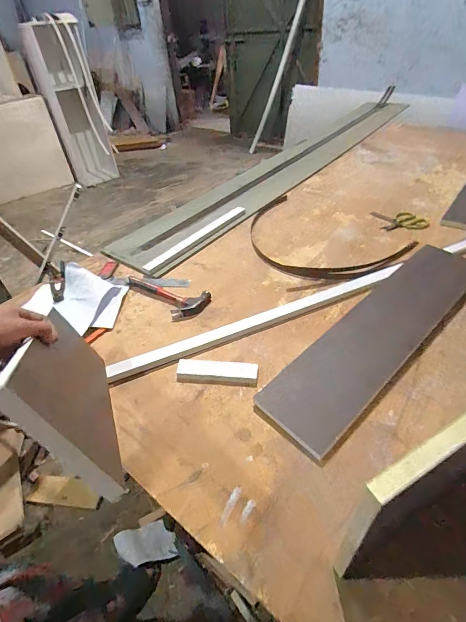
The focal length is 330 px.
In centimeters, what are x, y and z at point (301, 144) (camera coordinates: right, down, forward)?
(37.0, -89.5, 178.3)

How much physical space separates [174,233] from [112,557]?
115.0 centimetres

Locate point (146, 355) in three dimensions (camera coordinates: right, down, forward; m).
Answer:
(-0.199, 0.102, 0.767)

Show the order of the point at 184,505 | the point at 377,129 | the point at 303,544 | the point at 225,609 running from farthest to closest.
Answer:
the point at 377,129
the point at 225,609
the point at 184,505
the point at 303,544

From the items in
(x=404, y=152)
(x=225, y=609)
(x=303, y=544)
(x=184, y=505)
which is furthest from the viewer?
(x=404, y=152)

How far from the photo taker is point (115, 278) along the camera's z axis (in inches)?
40.96

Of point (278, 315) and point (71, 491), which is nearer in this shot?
point (278, 315)

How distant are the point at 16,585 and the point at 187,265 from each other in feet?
2.675

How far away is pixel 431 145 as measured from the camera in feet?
5.651

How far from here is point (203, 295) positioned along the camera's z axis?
91.4 centimetres

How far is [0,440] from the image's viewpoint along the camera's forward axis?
4.640ft

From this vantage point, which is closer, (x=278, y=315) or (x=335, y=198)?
(x=278, y=315)

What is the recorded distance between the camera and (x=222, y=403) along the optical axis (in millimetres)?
681

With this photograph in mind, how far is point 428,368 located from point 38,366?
80.8 cm

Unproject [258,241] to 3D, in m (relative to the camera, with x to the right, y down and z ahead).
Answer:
(0.088, -0.239, 1.142)

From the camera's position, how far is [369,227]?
114.5 centimetres

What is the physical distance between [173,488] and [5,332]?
357mm

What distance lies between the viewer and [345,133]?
6.150 feet

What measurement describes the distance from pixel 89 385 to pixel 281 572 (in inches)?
19.52

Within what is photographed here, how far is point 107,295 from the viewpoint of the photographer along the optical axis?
91.5cm

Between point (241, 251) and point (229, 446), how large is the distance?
2.195ft

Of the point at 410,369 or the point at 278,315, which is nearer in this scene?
the point at 410,369

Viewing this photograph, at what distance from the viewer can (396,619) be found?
0.408 meters
